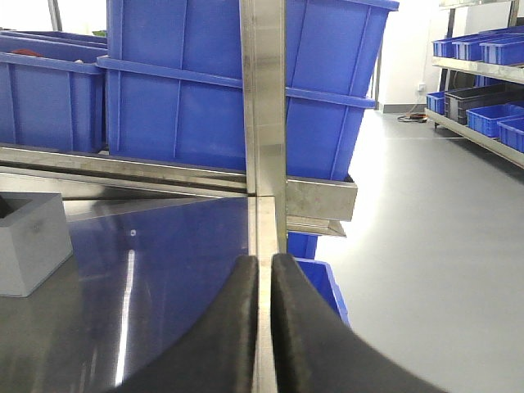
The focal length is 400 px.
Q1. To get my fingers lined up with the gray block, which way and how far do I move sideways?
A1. Something like 0.236 meters left.

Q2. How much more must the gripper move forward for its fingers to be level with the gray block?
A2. Still 0.283 meters.

